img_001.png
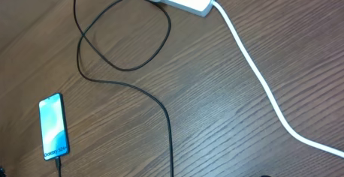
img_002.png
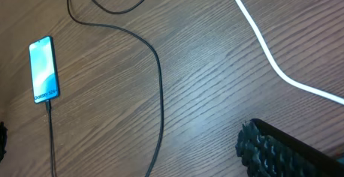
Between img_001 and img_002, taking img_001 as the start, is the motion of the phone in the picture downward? no
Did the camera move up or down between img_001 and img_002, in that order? down
